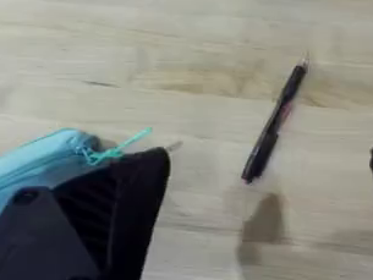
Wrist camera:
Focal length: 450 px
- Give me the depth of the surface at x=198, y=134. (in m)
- The surface at x=198, y=134 sits about 0.454 metres away.
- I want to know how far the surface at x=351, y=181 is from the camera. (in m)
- Maybe 0.407 metres.
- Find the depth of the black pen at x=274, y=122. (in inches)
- I'd say 17.0 inches.
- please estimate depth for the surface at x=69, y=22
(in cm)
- Approximately 52.0 centimetres.
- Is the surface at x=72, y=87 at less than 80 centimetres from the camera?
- Yes
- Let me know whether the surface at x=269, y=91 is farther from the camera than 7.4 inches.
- Yes
